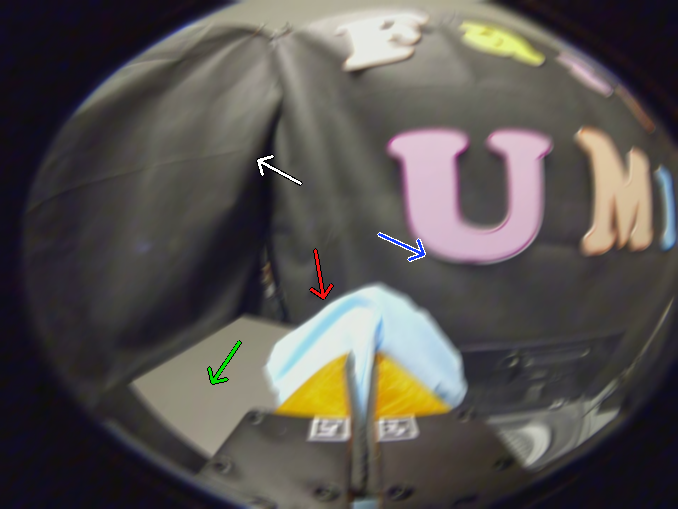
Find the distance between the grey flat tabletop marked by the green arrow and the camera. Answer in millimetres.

247

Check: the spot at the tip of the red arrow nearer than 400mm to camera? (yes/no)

No.

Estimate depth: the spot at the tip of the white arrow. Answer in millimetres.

415

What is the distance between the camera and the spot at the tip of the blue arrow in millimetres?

378

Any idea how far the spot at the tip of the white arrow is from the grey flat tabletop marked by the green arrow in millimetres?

455

